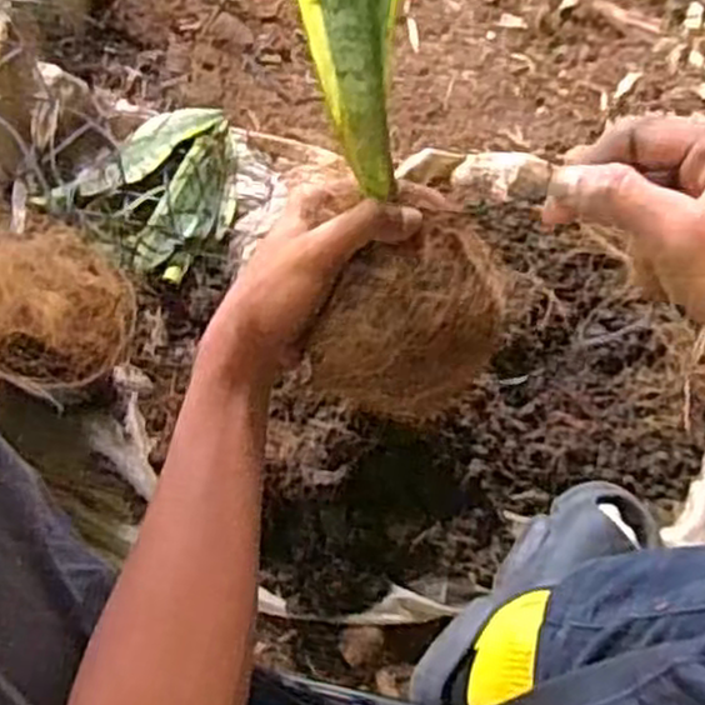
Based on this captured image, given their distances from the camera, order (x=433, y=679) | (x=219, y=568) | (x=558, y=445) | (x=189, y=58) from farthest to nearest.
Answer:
(x=189, y=58) → (x=558, y=445) → (x=433, y=679) → (x=219, y=568)

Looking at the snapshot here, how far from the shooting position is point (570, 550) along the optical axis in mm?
830

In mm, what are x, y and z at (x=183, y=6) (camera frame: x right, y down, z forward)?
(-214, -430, 1148)

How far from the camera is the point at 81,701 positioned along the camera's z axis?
40.5cm

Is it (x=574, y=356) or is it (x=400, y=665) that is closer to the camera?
(x=400, y=665)

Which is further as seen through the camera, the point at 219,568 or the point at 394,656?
the point at 394,656

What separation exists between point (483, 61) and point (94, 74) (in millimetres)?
471

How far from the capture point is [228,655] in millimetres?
429

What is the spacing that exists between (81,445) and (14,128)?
0.340 meters

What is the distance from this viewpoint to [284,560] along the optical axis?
82.0 centimetres

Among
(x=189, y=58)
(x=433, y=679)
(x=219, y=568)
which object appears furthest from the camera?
(x=189, y=58)

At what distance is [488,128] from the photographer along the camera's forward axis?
3.710 feet

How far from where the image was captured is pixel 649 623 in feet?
2.019

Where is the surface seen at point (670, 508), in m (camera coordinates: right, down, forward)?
(0.289, 0.146, 0.907)

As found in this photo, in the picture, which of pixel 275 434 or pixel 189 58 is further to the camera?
pixel 189 58

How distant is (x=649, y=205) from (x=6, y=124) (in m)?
0.723

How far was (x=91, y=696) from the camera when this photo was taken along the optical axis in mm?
405

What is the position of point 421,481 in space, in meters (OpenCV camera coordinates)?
(0.058, 0.115, 0.827)

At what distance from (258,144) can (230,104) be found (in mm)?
73

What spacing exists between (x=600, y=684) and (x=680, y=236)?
10.90 inches

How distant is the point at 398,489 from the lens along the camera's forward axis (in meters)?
0.819

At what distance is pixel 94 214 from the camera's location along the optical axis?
931mm

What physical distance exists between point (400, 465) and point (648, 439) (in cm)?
26.5
